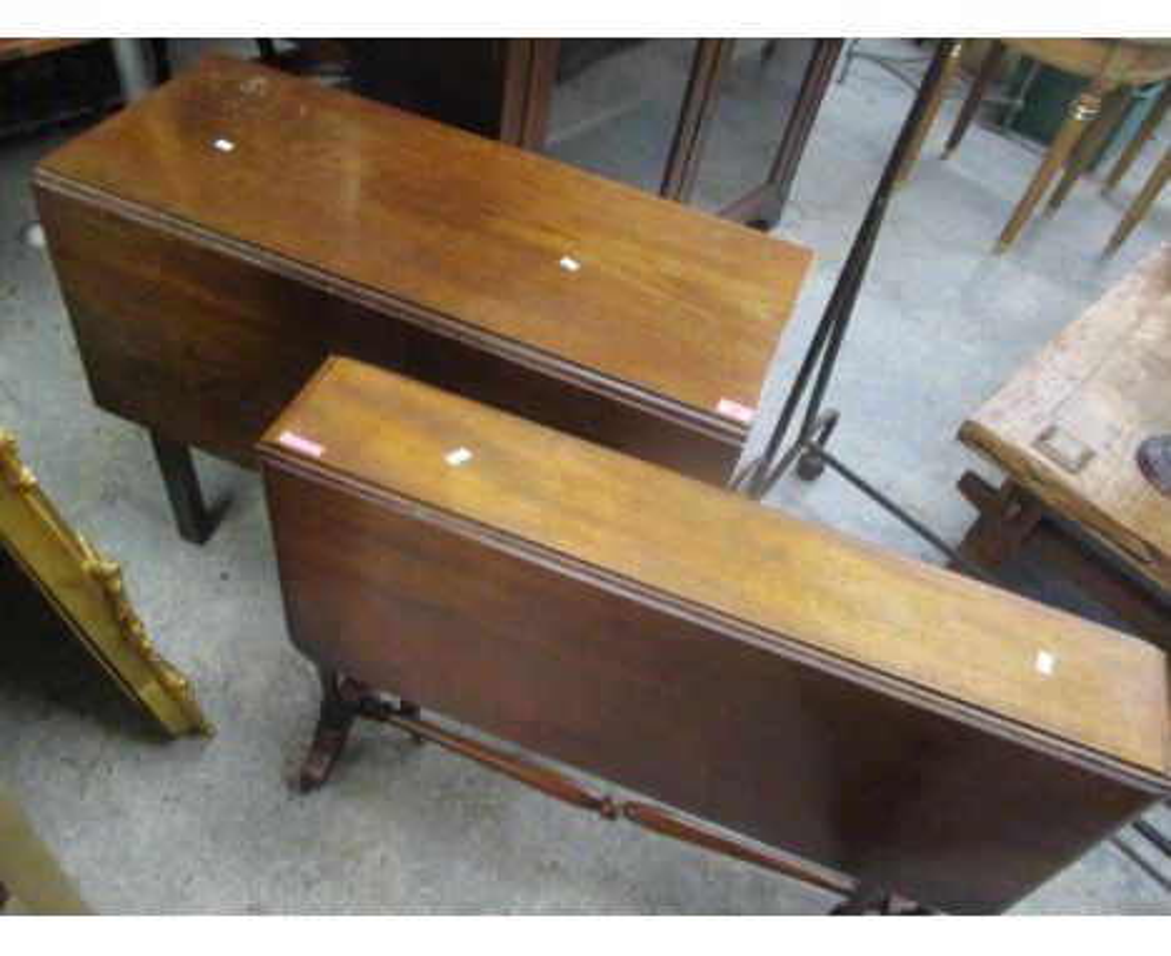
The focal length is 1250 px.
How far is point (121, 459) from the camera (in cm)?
201.2
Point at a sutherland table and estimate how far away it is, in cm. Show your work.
Position in the image: (396, 276)
Opposite edges: (43, 216), (779, 336)
Size in the image = sqrt((779 - 43)**2 + (336 - 216)**2) = 746 px
Real size ~ 90.9 cm
Distance = focal length * real size / size in the image = 1250 * 90.9 / 746 = 152.3 cm
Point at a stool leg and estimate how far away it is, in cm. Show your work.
Position in the image: (1054, 158)
Opposite edges: (999, 251), (1102, 81)
Size in the image = sqrt((1102 - 999)**2 + (251 - 81)**2) = 199 px
Real size ~ 41.0 cm
Distance = focal length * real size / size in the image = 1250 * 41.0 / 199 = 257.5 cm
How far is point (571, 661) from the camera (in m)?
1.341
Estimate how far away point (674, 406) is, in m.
1.410
